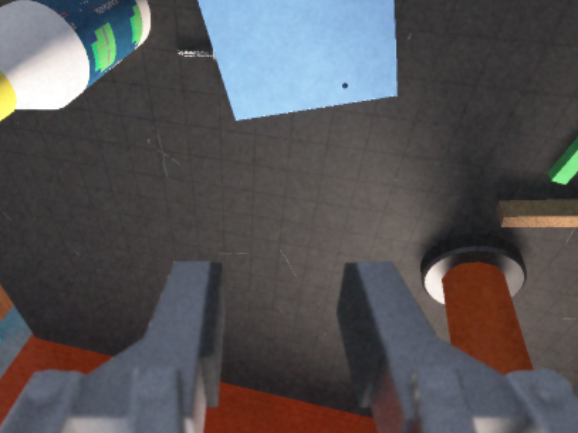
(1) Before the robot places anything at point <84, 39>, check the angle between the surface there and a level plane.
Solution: 90°
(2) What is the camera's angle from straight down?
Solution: 41°
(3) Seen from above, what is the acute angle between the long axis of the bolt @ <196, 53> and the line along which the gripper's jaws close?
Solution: 2°
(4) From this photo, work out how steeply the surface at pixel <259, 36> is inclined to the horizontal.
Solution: 0°
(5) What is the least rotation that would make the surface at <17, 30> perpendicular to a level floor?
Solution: 27°
